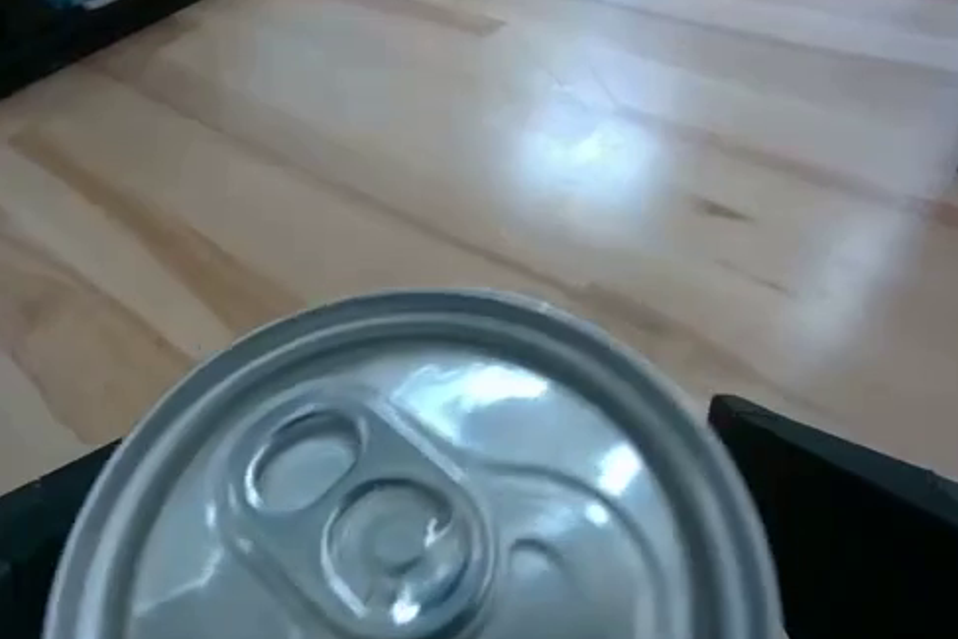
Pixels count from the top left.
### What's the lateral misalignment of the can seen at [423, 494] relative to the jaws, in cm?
Roughly 1.0cm left for the can seen at [423, 494].

